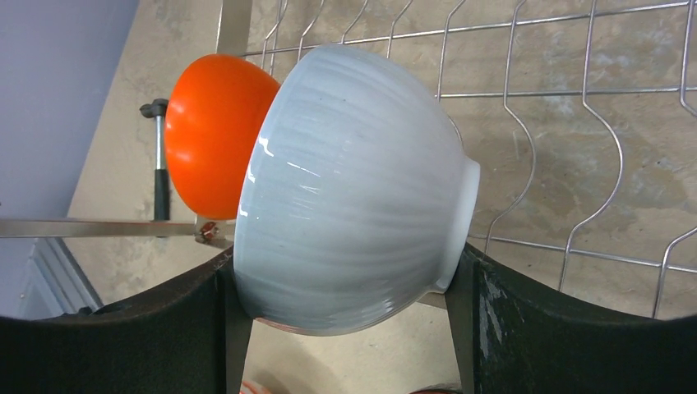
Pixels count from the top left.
- When you look at this photo, can you tell me which of the two, the white bowl @ (362, 182) or the orange bowl @ (223, 93), is positioned farther away from the camera that took it?
= orange bowl
